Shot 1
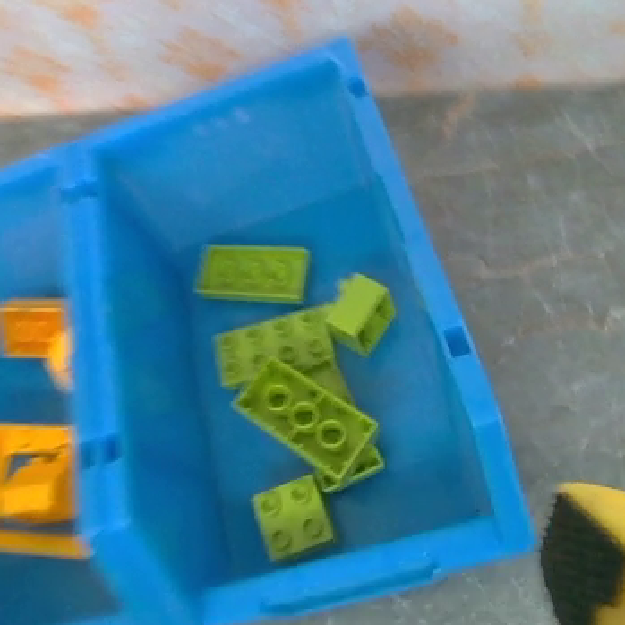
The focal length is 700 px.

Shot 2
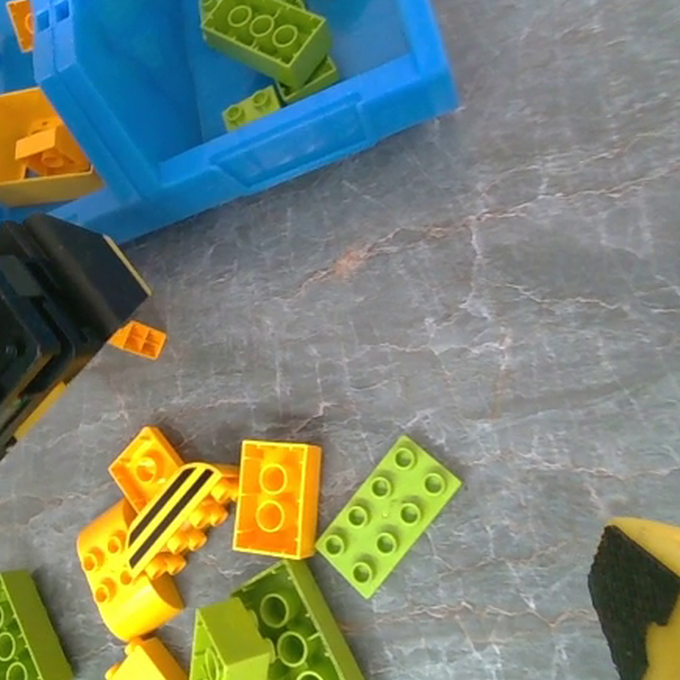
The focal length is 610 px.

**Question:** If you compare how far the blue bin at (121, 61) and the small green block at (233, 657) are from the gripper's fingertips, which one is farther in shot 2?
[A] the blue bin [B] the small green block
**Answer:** [A] the blue bin

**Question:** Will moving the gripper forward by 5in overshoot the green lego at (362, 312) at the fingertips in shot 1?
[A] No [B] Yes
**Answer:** [A] No

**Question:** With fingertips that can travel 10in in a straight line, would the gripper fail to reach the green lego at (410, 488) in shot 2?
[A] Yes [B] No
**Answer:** [B] No

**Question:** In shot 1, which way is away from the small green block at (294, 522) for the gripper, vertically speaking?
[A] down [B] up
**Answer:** [B] up

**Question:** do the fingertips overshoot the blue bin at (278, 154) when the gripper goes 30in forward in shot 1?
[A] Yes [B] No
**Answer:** [A] Yes

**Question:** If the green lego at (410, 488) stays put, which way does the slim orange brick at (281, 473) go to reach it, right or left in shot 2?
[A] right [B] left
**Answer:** [A] right

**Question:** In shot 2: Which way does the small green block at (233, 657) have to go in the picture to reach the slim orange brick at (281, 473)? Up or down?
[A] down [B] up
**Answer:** [B] up

